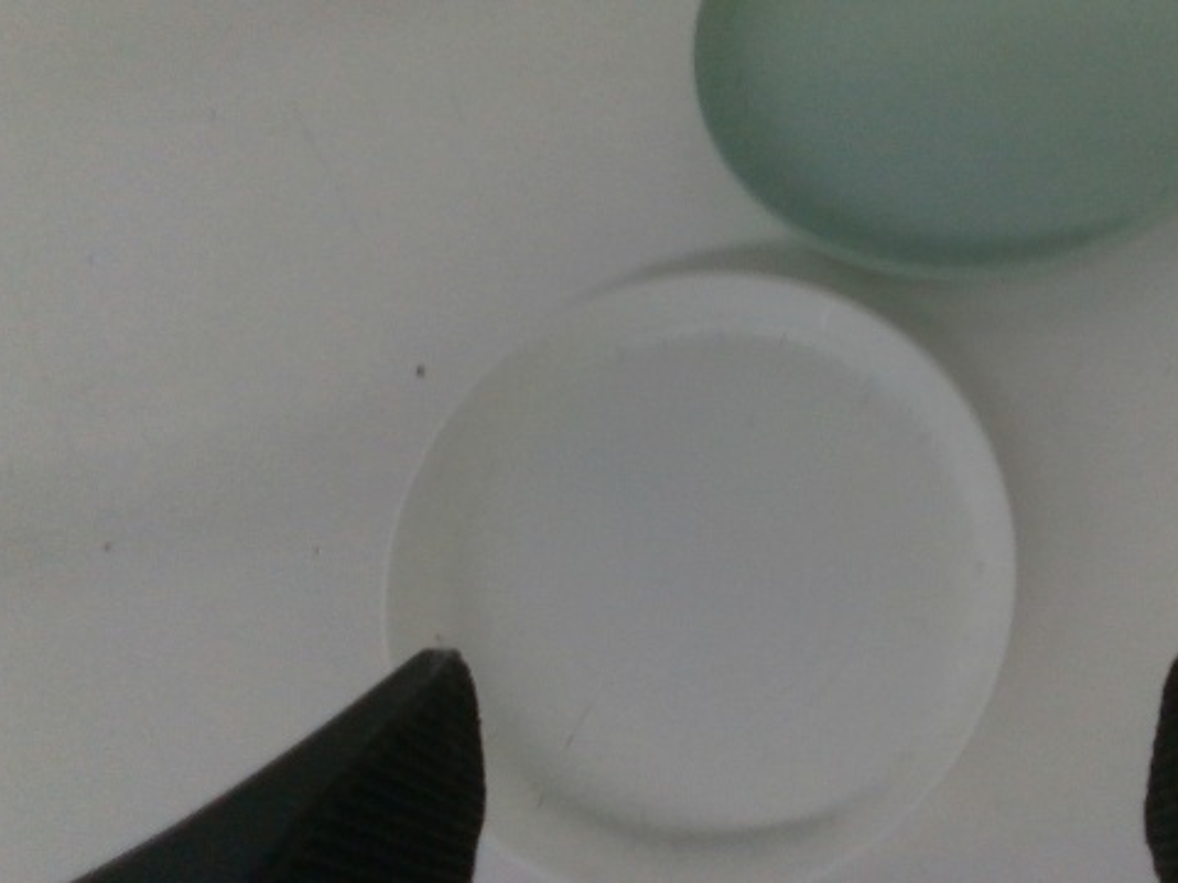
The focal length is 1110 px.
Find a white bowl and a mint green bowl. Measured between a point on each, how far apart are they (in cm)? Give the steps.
White bowl: pixel (708, 565), depth ~ 33.6 cm
Mint green bowl: pixel (980, 118), depth ~ 36.1 cm
Gap in the image plane ~ 16.7 cm
Depth gap = 36.1 - 33.6 = 2.5 cm
Straight-line distance = sqrt(gap in the image plane**2 + depth gap**2) = sqrt(16.7**2 + 2.5**2) = 16.9 cm
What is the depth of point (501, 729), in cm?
33.4
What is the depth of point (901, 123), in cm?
36.6
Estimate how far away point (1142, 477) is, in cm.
32.1
